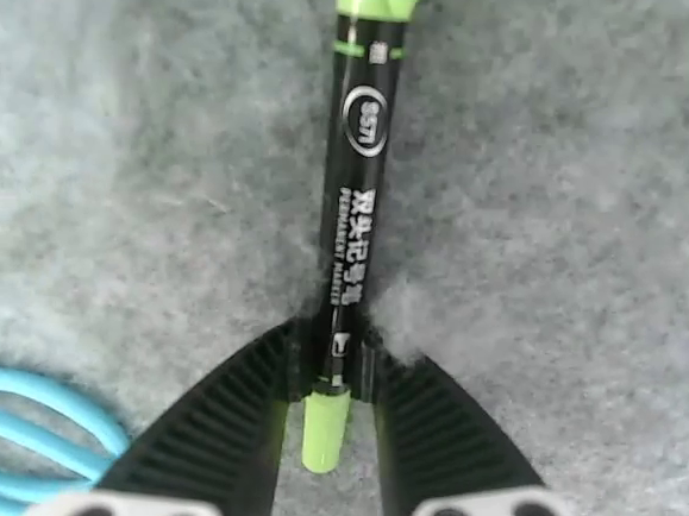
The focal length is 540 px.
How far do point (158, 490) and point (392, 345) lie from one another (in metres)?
0.05

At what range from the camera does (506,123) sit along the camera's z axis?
9.5 cm

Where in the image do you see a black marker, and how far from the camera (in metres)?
(356, 202), 0.093 metres

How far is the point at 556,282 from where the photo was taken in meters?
0.11

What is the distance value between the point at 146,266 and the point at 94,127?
0.03 meters

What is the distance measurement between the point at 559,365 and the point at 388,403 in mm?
44

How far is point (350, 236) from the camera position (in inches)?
3.83

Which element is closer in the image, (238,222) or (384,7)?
(384,7)

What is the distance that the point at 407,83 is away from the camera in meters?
0.09

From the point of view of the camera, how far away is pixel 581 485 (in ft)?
0.45

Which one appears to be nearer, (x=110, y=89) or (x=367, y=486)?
(x=110, y=89)

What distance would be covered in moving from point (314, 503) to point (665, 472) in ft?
0.29

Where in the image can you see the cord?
(31, 434)

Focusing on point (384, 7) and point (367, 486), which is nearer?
point (384, 7)

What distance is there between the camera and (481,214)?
4.09 inches

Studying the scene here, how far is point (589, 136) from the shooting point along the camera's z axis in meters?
0.10

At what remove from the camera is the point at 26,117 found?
3.99 inches

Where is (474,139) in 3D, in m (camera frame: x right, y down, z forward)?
(0.023, -0.021, 0.097)

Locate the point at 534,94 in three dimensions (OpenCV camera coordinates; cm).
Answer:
(3.3, -2.8, 9.3)
